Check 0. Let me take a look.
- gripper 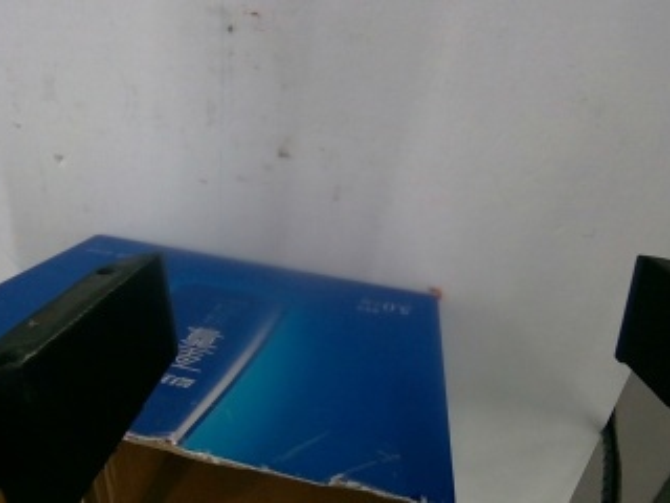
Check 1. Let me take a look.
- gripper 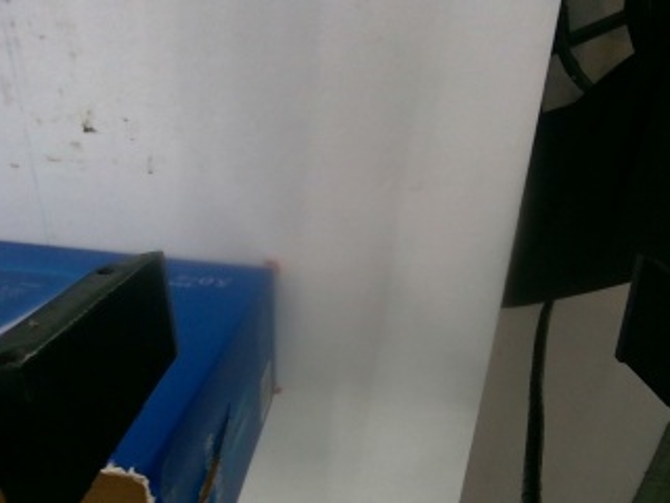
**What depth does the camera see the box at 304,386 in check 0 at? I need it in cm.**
21

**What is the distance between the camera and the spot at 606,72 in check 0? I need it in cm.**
24

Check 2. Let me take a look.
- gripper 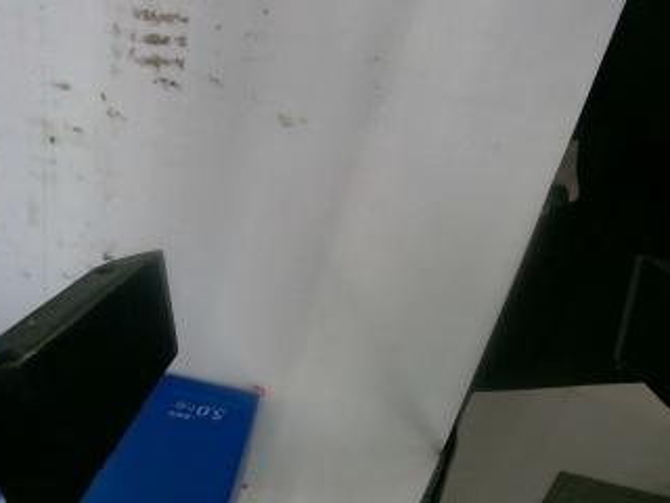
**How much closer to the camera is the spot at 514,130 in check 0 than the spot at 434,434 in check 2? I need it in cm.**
8

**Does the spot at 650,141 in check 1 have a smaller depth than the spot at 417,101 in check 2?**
no

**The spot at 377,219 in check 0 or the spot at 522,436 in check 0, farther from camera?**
spot at 522,436 in check 0

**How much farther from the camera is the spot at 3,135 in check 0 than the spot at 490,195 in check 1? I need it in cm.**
5

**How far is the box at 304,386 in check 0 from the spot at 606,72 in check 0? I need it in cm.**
23

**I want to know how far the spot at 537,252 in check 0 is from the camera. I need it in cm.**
29

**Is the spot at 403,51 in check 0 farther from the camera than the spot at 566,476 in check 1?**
no

